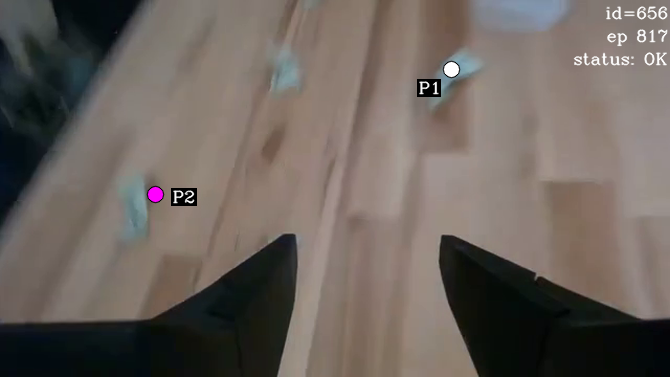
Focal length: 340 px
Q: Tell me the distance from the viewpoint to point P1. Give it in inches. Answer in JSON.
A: {"value_in": 10.8}
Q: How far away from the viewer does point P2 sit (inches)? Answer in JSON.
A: {"value_in": 11.3}
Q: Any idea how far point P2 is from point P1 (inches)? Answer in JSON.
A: {"value_in": 10.5}
